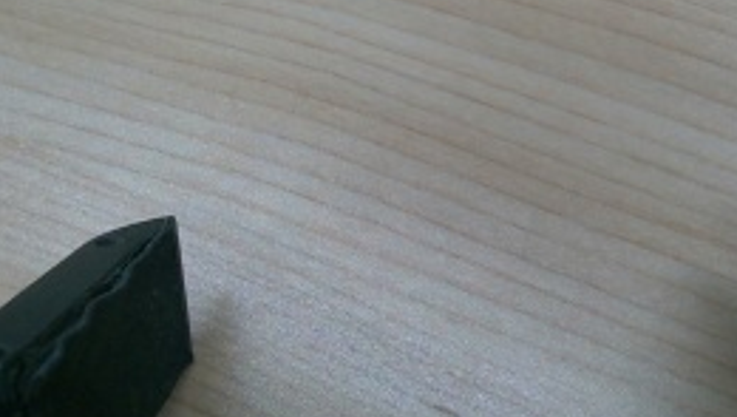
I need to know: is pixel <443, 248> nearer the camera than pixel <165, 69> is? Yep.
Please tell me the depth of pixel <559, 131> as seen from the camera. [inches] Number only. 4.5
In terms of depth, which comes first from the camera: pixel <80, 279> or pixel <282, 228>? pixel <80, 279>
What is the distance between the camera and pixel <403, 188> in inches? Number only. 4.3
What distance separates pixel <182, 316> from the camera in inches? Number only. 3.5
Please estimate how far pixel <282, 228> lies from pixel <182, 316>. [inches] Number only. 1.0
